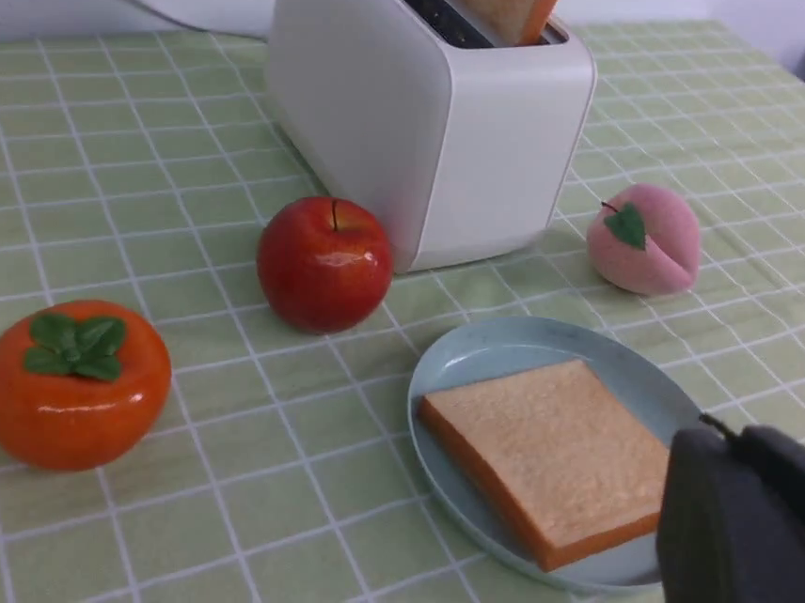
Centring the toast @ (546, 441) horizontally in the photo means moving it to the left.
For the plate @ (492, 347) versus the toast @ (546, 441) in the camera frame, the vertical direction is up.
